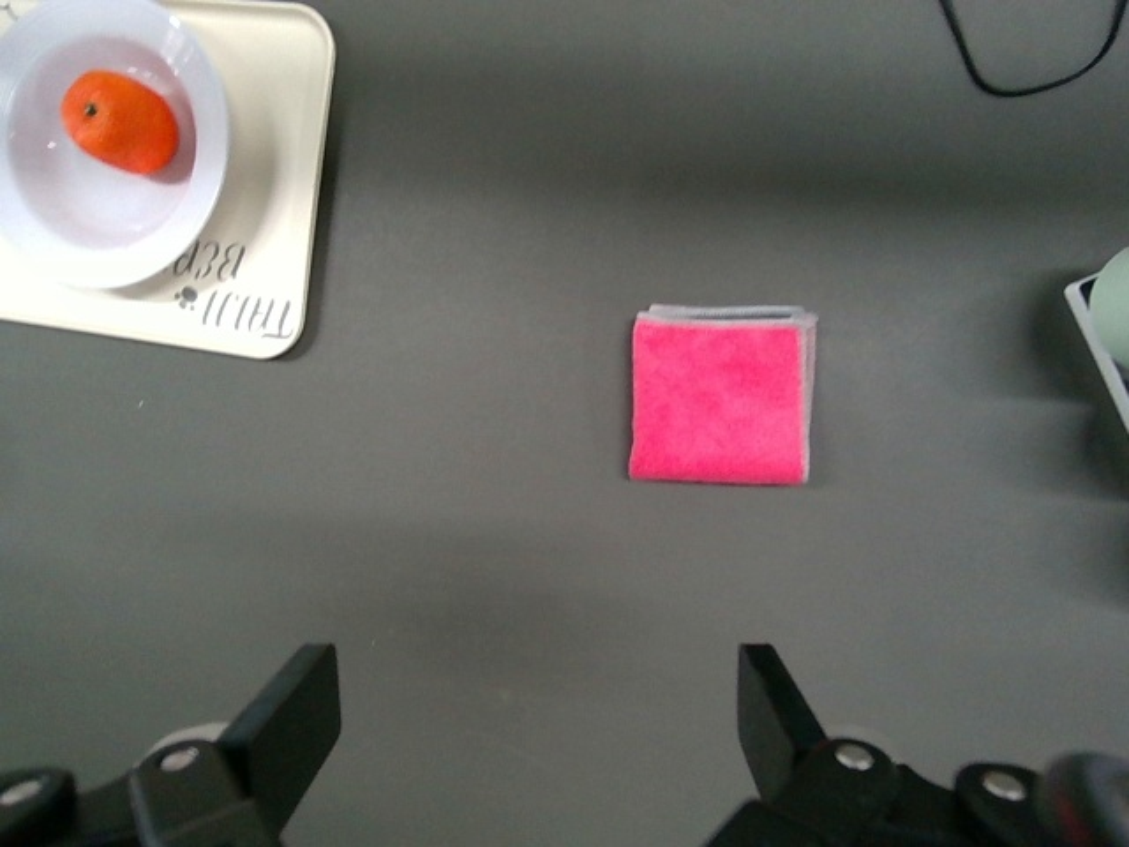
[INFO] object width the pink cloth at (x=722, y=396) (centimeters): 11.8
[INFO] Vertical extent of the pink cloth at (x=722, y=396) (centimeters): 1.9
